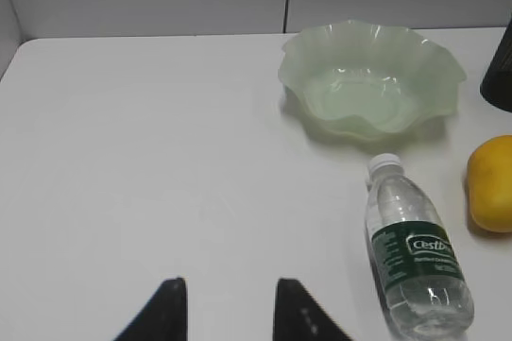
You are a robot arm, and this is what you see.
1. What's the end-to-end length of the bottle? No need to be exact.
17 cm
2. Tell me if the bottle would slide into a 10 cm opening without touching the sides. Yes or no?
Yes
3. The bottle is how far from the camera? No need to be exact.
33 cm
